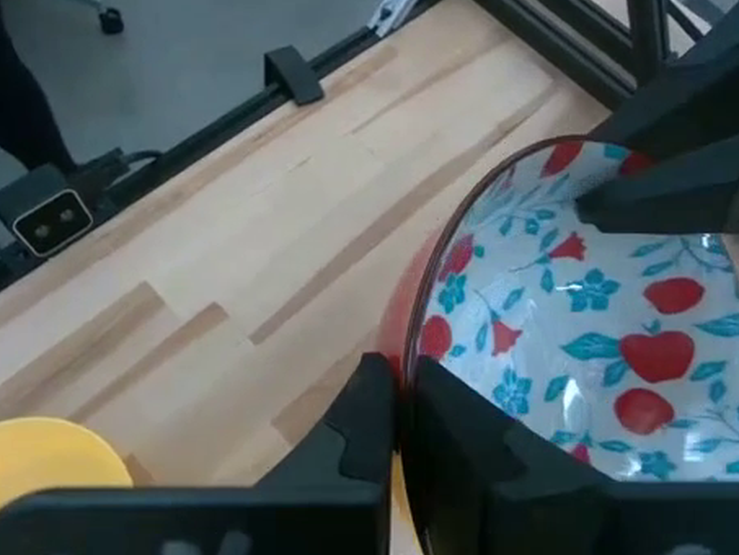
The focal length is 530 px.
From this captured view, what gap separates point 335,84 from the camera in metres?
0.45

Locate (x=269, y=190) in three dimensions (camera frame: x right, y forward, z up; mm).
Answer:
(-76, 402, 66)

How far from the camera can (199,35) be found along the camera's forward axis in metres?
1.51

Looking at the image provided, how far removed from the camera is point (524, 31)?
1.653 feet

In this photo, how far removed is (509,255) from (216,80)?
58.51 inches

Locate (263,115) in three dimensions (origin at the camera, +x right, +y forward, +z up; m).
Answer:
(-0.087, 0.427, 0.132)

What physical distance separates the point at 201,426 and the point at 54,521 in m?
0.32

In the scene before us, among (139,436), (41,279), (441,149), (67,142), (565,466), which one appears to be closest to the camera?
(565,466)

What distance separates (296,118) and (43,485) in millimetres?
312

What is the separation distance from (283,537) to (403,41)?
50.4 cm

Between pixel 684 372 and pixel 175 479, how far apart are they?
0.28 metres

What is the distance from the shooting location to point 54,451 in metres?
0.28

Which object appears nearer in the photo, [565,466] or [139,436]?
[565,466]

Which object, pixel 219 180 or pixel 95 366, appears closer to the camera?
pixel 95 366

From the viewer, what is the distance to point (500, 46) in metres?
0.50

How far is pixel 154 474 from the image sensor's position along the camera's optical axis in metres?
0.31

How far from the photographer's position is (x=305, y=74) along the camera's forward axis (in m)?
0.44

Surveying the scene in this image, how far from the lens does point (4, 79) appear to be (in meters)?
0.84

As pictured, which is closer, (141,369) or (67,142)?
(141,369)

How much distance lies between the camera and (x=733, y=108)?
13.3 centimetres

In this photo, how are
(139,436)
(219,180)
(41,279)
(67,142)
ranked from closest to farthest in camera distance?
(139,436) < (41,279) < (219,180) < (67,142)

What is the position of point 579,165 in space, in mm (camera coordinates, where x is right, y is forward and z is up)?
(55, 141, 29)

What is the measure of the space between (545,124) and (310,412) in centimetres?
32.0
